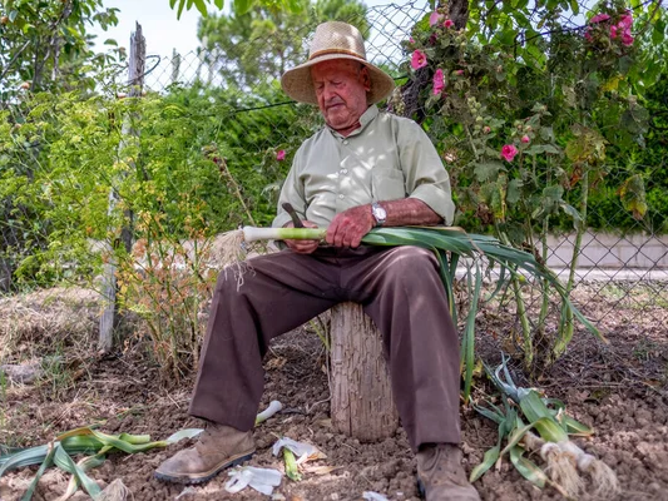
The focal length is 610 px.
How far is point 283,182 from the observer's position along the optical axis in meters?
2.82

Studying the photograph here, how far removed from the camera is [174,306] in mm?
2849

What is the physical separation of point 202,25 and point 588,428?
17.7 meters

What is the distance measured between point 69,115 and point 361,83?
1269 millimetres

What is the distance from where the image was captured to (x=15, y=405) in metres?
2.75

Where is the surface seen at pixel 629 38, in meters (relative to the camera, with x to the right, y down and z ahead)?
(1.19, -0.85, 2.49)

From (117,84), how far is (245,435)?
1.69 m

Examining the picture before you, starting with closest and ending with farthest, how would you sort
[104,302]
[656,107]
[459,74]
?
[459,74]
[104,302]
[656,107]

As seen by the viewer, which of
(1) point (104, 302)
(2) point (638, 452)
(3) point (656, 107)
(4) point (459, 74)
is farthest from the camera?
(3) point (656, 107)

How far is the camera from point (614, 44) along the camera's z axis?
2.51 metres

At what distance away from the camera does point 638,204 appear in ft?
8.14

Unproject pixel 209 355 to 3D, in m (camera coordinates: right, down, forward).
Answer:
(-0.43, 0.36, 2.12)

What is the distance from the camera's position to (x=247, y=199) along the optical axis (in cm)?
308

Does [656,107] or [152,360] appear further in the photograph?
[656,107]

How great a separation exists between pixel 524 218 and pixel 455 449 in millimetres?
1144

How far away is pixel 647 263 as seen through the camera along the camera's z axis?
7.34m

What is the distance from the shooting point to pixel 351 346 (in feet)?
7.37

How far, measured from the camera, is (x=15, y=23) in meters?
4.62

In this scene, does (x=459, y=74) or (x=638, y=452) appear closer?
(x=638, y=452)

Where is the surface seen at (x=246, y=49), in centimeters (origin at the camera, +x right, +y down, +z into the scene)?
(-52, -120, 366)

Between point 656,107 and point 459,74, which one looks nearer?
point 459,74

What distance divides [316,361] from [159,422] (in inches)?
32.9

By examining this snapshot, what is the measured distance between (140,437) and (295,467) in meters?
0.62
